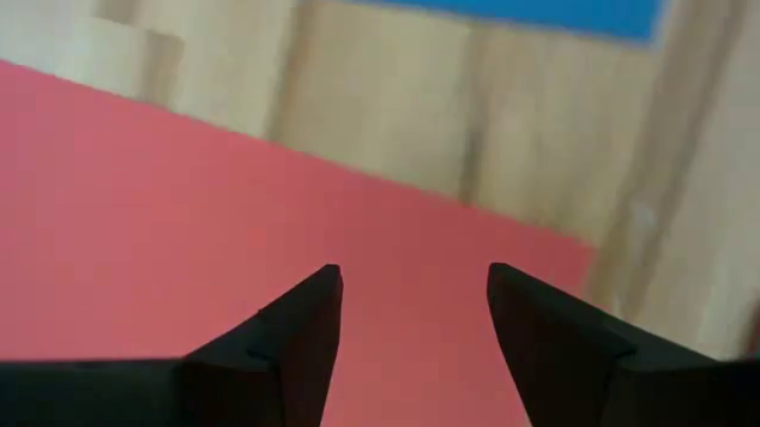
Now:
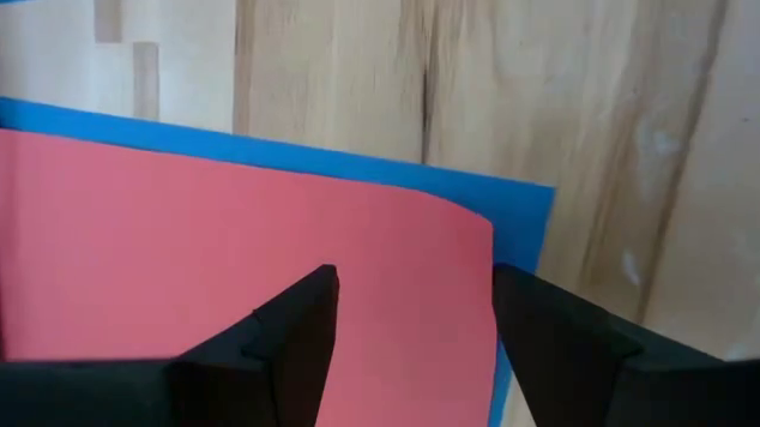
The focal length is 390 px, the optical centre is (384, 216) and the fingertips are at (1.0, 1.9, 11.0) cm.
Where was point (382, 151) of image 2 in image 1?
[424, 187]
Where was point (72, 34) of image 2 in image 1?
[66, 5]
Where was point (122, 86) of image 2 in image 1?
[126, 69]
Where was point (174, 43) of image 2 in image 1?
[205, 45]
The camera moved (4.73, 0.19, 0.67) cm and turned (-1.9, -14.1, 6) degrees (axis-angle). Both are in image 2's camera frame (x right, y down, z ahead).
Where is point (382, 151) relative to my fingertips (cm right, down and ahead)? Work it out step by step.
Same point in image 1: (424, 187)
Lens distortion: small
Corrected for the turn = (424, 187) rotated by (1.9, 14.1, -6) degrees = (521, 162)
Shift in x = 521 - 382 = 139 px
Pixels from centre = 521 - 384 = 137 px
Depth = (focal length × move right - pixels from centre × move ahead) / shift = (390 × 4.73 - 137 × 0.67) / 139 = (1844.7 - 91.79) / 139 = 1752.91 / 139 = 12.6 cm
Right of the camera = (x - centre x) × depth / focal length = (382 - 384) × 12.6 / 390 = -0.1 cm
Down from the camera = (y - centre y) × depth / focal length = (151 - 216) × 12.6 / 390 = -2.1 cm
From the fingertips = (right, down, depth) - fingertips = (-0.1, -2.1, 12.6) - (1.0, 1.9, 11.0) = (-1.1, -4.0, 1.6) cm
Would the fingertips close on that exact spot? no
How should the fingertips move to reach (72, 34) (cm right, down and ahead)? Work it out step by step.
Same point in image 1: (66, 5)
Lens distortion: small
Corrected for the turn = (66, 5) rotated by (1.9, 14.1, -6) degrees = (181, 47)
Shift in x = 181 - 72 = 109 px
Pixels from centre = 181 - 384 = -203 px
Depth = (focal length × move right - pixels from centre × move ahead) / shift = (390 × 4.73 - (-203) × 0.67) / 109 = (1844.7 - (-136.01)) / 109 = 1980.71 / 109 = 18.2 cm
Right of the camera ≈ -14.8 cm
Down from the camera ≈ -8.6 cm
From the fingertips = (right, down, depth) - fingertips = (-14.8, -8.6, 18.2) - (1.0, 1.9, 11.0) = (-15.8, -10.5, 7.2) cm
Would the fingertips close on that exact spot? no
